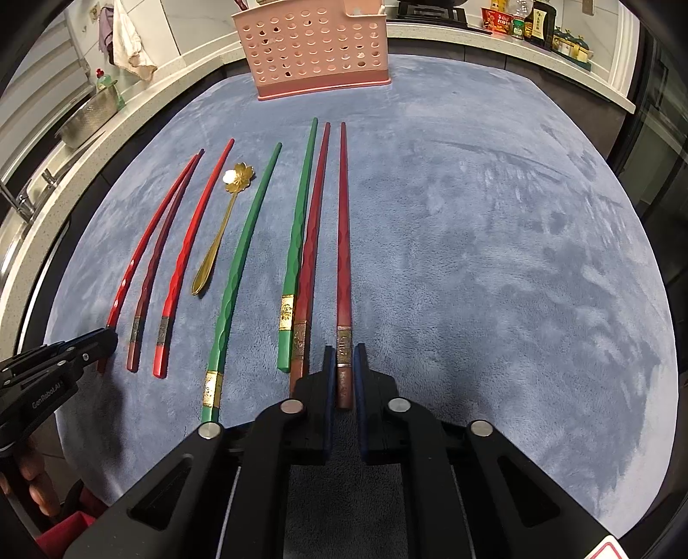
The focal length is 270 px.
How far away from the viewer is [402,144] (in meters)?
0.198

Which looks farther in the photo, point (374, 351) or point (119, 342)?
point (119, 342)

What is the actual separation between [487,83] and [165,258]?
471 mm

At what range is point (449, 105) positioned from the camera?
0.230 metres

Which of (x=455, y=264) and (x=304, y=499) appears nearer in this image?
(x=304, y=499)

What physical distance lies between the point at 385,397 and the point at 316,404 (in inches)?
0.84

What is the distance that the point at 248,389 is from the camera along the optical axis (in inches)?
4.85

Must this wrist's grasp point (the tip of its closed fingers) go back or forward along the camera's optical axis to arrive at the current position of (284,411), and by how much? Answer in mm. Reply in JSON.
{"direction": "back", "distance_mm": 61}

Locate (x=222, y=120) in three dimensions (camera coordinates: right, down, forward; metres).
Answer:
(-0.167, -0.229, 0.281)

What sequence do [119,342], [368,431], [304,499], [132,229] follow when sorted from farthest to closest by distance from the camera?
[132,229] > [119,342] > [304,499] > [368,431]

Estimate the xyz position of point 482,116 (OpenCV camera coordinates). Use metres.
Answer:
(0.148, -0.188, 0.217)

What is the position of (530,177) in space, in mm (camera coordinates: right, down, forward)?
(153, -93, 168)

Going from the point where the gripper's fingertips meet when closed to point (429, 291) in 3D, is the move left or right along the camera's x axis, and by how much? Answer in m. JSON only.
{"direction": "right", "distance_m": 0.043}

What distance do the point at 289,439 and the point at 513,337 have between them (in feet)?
0.381

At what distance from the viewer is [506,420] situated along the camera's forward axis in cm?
9.8

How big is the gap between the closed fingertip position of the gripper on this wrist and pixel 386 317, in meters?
0.029

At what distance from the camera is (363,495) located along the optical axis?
3.67 inches

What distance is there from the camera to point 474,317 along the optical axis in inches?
4.92

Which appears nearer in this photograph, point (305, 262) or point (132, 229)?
point (305, 262)

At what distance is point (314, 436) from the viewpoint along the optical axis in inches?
2.48

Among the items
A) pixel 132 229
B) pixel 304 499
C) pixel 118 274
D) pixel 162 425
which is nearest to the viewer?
pixel 304 499

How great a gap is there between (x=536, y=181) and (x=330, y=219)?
173mm

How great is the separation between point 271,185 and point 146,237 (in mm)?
126

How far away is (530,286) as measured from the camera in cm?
12.7

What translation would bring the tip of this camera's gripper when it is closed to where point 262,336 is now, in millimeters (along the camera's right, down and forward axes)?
(-46, -11, 7)

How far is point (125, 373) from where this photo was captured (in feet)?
0.440
